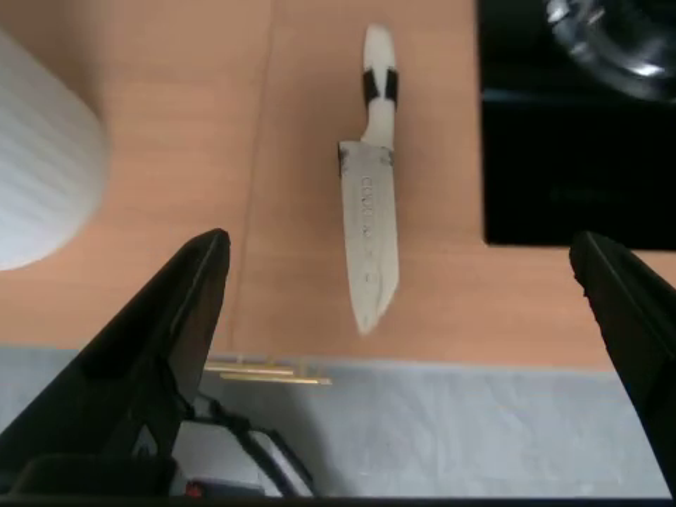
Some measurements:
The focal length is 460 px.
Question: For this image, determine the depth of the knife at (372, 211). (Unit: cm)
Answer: 37.2 centimeters.

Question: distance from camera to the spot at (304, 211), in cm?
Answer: The camera is 38.9 centimeters from the spot at (304, 211).

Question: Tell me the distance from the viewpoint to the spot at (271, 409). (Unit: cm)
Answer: About 110.8 centimeters from the camera.

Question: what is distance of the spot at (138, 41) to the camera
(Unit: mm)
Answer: Close to 451 millimeters.

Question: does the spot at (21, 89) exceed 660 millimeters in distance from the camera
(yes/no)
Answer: No.

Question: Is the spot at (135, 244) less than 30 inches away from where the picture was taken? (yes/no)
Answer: Yes.

